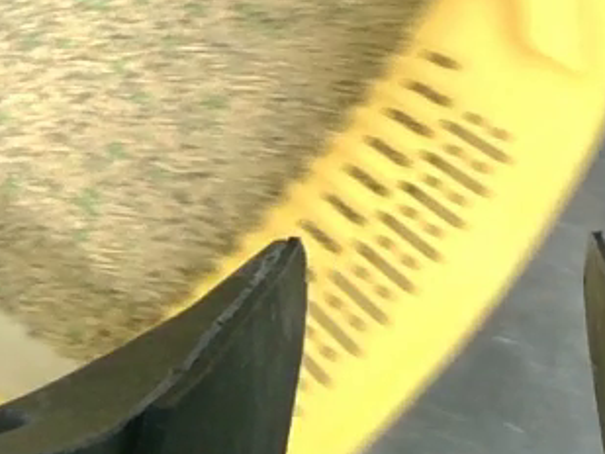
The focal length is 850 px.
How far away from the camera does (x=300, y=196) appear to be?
0.29 meters

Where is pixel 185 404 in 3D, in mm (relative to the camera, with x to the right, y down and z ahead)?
(-11, 17, 88)

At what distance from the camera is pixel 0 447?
72 mm

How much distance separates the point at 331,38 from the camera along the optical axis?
0.36m

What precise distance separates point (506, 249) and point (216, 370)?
0.647 feet

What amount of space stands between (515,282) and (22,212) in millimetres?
208

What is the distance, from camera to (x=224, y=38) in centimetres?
36.7

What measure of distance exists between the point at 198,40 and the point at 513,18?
0.493 ft

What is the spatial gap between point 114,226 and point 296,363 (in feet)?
0.76

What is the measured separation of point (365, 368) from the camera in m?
0.28

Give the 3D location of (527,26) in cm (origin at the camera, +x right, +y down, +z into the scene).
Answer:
(7.4, -6.6, 26.7)

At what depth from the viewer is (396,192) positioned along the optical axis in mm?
280

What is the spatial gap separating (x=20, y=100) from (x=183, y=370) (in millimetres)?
305

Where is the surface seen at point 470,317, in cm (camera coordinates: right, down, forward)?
(5.7, 3.0, 28.1)

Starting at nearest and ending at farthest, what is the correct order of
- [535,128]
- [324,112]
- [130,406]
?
1. [130,406]
2. [535,128]
3. [324,112]

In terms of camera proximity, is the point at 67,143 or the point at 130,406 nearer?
the point at 130,406

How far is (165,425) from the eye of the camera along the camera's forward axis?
3.23 inches

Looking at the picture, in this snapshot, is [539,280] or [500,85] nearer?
[500,85]

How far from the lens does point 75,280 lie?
0.37 m

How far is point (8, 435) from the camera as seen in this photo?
0.08 m

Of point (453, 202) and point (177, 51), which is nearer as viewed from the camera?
point (453, 202)

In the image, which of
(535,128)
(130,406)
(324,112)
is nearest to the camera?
(130,406)

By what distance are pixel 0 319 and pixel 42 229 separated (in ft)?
0.13
